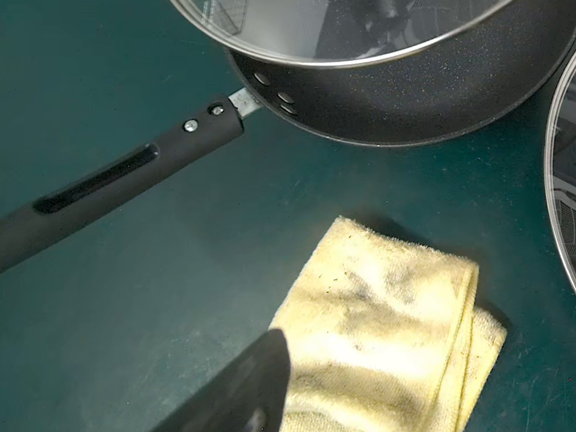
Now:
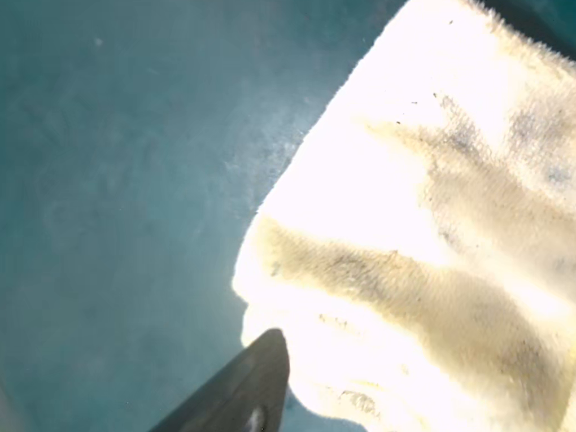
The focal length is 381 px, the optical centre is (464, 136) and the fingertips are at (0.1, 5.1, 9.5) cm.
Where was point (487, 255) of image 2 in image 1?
[378, 352]
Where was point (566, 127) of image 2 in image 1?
[411, 275]
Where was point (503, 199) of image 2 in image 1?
[384, 319]
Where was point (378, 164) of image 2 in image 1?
[317, 317]
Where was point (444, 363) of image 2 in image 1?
[358, 411]
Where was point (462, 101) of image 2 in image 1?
[359, 273]
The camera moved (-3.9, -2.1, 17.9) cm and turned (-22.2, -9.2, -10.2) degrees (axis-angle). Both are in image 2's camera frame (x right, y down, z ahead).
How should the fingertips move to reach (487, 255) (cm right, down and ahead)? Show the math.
Same point in image 1: (378, 352)
Lens distortion: small, but non-square pixels can throw off triangulation
Depth by eye ≈ 14.6 cm
Right of the camera ≈ 0.9 cm
Down from the camera ≈ 4.3 cm
Offset = (right, down, depth) − fingertips = (0.9, 4.3, 14.6) − (0.1, 5.1, 9.5) = (0.8, -0.8, 5.1) cm
Between the fingers? no
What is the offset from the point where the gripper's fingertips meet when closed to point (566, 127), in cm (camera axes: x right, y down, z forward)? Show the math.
Same point in image 1: (411, 275)
Lens distortion: small
Without the rotation = (411, 275) rotated by (22.2, 9.2, 10.2) degrees = (465, 116)
Disparity in x = 465 − 566 = -101 px
Pixels from centre = 465 − 464 = 1 px
Depth = (focal length × move right − pixels from centre × move ahead) / disparity = (381 × (-3.9) − 1 × 17.9) / (-101) = (-1485.9 − 17.9) / (-101) = -1503.8 / (-101) = 14.9 cm
Right of the camera = (x − centre x) × depth / focal length = (566 − 464) × 14.9 / 381 = 4.0 cm
Down from the camera = (y − centre y) × depth / focal length = (127 − 136) × 14.9 / 381 = -0.4 cm
Offset = (right, down, depth) − fingertips = (4.0, -0.4, 14.9) − (0.1, 5.1, 9.5) = (3.9, -5.5, 5.4) cm
Between the fingers? no
